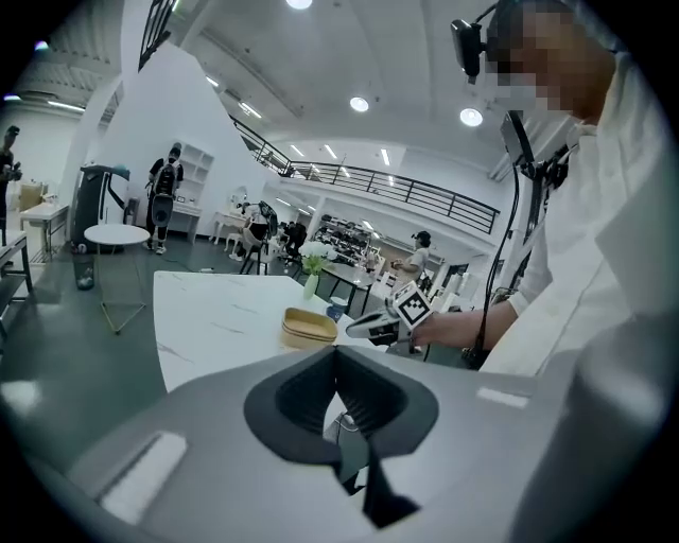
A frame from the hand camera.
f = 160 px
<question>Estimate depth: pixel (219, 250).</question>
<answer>Roughly 287.7 centimetres</answer>
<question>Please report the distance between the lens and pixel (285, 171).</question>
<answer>Roughly 581.7 centimetres</answer>
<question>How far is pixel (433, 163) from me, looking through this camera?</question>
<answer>Roughly 375.5 centimetres</answer>
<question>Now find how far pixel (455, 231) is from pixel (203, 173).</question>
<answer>Roughly 590.3 centimetres</answer>
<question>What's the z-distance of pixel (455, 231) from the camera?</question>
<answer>Roughly 342.7 centimetres</answer>
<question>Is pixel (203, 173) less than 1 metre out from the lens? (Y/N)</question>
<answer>N</answer>
